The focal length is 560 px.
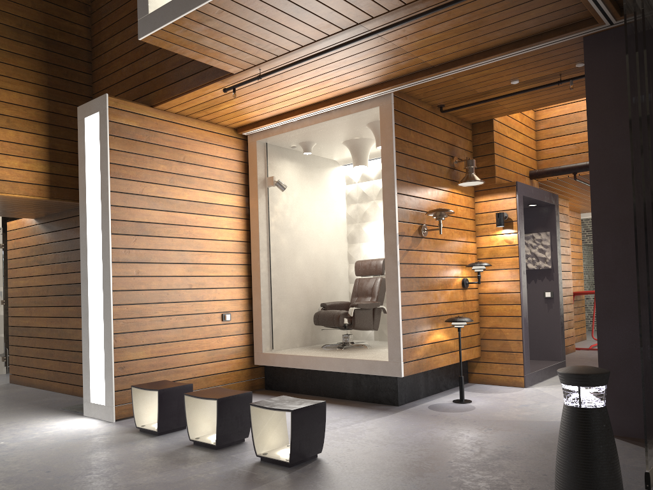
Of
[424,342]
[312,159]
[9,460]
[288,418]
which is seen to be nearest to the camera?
[9,460]

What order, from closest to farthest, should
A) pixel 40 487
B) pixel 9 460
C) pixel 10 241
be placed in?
pixel 40 487, pixel 9 460, pixel 10 241

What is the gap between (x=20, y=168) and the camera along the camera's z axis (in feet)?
19.1

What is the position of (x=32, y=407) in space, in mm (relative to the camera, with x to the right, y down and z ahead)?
(-3176, 1450, 6108)

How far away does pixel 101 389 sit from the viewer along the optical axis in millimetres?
5382

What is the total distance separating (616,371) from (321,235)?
405 centimetres

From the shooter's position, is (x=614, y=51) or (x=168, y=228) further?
(x=168, y=228)

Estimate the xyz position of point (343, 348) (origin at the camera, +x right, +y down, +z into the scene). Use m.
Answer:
(0.20, 0.87, 6.55)

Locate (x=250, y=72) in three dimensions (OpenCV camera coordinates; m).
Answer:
(-0.65, -1.74, 4.88)

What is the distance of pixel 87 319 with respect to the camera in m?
5.55

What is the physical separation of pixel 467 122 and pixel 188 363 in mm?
4158

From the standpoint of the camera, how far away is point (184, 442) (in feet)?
14.6

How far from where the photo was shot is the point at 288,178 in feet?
22.8

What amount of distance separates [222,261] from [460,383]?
2865 millimetres

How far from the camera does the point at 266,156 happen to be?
6.65m

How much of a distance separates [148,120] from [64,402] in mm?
3253

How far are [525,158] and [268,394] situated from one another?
14.4 feet

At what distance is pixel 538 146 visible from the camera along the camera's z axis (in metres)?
7.58

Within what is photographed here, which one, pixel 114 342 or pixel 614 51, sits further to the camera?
pixel 114 342

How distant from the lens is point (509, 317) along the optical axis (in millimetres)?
6397

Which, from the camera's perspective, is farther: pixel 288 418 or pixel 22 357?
pixel 22 357

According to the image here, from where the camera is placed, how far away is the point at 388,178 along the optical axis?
539 centimetres

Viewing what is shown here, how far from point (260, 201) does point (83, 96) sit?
2317 mm
